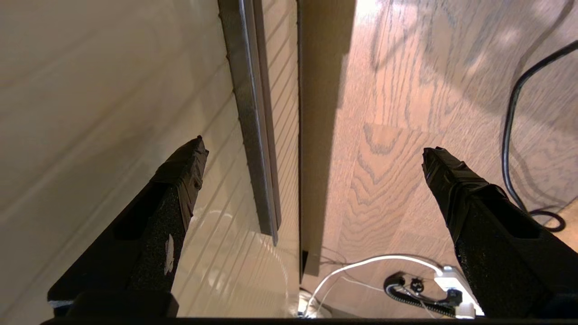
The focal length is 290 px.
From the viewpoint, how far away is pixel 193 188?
119 millimetres

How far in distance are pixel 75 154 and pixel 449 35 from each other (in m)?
0.415

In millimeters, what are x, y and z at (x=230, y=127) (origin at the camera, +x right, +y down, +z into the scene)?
(-36, -23, 182)

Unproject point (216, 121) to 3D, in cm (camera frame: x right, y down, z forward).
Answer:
(-4.1, -2.4, 16.4)

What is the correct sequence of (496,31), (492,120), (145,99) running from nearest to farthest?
1. (145,99)
2. (496,31)
3. (492,120)

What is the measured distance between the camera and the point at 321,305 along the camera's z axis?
119.7 centimetres

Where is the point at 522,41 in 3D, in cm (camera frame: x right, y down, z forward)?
(28.0, -14.8, 35.4)

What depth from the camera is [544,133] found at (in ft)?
1.430

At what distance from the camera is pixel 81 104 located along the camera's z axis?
0.088 metres

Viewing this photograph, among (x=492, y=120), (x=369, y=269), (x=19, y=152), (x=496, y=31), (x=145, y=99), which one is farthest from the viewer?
(x=369, y=269)

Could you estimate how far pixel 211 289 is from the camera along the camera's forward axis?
21.0cm

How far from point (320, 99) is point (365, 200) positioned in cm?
27.7

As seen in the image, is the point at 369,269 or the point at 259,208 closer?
the point at 259,208

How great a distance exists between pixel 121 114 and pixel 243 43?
75 mm

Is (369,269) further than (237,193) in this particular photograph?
Yes

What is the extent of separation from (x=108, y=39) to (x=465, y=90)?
0.450 metres

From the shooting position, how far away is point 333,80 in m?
0.455

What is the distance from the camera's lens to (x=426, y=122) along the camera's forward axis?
471 mm

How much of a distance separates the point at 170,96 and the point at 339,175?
519 mm

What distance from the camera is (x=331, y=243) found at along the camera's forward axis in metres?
0.838

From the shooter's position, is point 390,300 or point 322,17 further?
point 390,300

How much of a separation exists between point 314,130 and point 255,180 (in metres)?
0.327

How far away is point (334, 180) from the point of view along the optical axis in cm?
63.1
